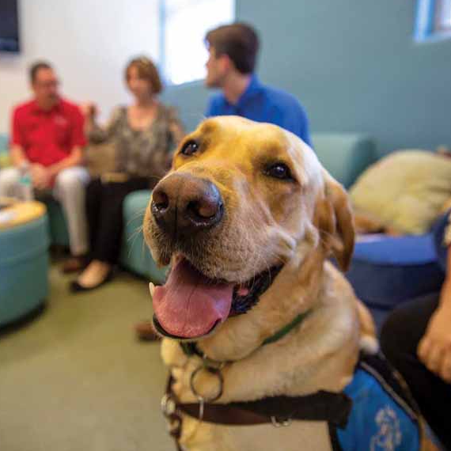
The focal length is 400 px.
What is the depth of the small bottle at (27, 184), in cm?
290.3
